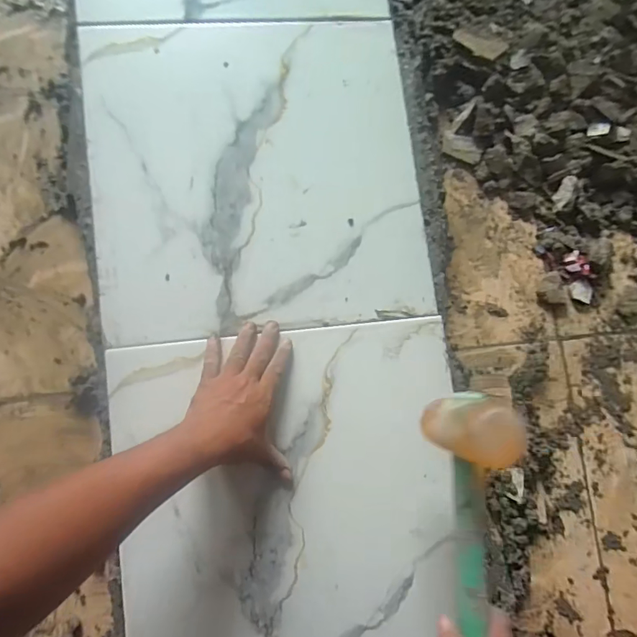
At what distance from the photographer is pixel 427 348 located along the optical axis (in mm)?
553

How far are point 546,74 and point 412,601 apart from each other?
73.4cm

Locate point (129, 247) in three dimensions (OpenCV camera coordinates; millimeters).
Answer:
(-219, -80, 521)

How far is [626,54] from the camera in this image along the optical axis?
727 millimetres

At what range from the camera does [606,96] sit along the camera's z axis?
0.701 meters

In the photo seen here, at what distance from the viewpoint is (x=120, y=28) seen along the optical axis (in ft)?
1.902

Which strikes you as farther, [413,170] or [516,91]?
[516,91]

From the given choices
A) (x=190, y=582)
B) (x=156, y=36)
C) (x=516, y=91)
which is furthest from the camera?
(x=516, y=91)

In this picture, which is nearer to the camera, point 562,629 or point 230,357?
point 230,357

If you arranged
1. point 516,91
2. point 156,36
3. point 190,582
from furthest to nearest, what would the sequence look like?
point 516,91
point 156,36
point 190,582

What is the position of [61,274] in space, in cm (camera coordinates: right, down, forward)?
(-32.8, -5.5, 56.6)

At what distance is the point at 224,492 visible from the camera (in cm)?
47.9

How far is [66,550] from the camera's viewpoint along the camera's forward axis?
0.873 feet

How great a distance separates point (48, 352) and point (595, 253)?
2.407 ft

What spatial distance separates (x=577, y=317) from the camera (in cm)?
66.8

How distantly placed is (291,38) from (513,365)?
519 mm

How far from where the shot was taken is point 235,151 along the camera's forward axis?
22.44 inches

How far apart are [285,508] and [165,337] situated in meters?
0.236

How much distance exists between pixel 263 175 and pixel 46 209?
0.940ft

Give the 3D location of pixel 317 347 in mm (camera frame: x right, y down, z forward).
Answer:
(-2, 35, 531)

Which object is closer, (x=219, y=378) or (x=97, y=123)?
(x=219, y=378)

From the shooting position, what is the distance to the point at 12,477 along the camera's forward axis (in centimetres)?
50.8

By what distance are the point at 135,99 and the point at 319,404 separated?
0.428 metres
